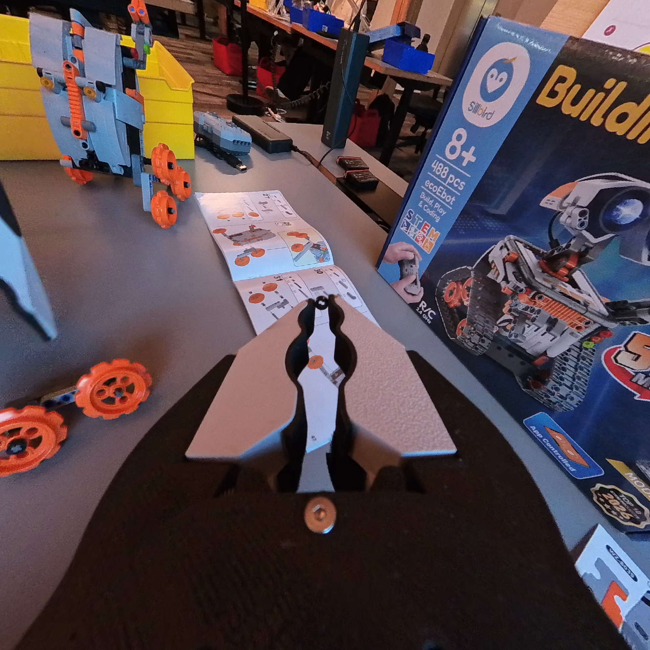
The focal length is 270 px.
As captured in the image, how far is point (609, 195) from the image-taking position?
0.522 feet

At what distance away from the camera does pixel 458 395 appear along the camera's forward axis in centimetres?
7.9

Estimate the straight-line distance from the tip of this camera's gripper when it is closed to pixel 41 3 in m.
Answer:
1.734

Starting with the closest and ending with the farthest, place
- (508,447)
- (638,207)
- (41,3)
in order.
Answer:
1. (508,447)
2. (638,207)
3. (41,3)

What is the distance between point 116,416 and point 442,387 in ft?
0.663

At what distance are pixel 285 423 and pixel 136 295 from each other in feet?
0.823

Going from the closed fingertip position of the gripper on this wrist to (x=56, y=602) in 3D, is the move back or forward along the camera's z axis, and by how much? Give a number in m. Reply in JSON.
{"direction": "back", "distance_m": 0.110}

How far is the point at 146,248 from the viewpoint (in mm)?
293

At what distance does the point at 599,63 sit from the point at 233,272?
0.966 ft

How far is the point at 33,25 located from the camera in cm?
22.8

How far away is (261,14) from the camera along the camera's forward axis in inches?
94.78

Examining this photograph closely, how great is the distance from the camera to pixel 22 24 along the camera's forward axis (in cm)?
38.2

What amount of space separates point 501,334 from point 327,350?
15.3 centimetres

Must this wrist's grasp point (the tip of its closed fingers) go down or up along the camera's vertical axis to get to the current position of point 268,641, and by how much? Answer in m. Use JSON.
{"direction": "down", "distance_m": 0.056}

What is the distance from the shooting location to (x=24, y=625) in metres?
0.125

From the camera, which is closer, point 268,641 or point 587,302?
point 268,641

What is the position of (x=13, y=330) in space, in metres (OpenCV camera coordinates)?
(-0.239, 0.004, 0.209)

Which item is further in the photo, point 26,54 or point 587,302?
point 26,54

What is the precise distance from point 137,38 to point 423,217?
1.108 ft

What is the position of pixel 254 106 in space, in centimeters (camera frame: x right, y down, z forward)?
(-68.9, -212.1, 265.0)

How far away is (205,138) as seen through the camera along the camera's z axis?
46.8 centimetres

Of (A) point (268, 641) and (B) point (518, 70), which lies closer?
(A) point (268, 641)

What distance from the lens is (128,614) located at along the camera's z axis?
0.040 meters

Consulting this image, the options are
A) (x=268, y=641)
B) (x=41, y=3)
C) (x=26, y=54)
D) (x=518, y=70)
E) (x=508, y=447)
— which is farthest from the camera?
(x=41, y=3)

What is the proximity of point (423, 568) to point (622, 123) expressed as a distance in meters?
0.232

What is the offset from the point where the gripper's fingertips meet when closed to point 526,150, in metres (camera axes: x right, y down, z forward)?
(0.139, -0.106, 0.032)

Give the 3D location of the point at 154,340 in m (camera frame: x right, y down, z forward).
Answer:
(-0.142, 0.013, 0.228)
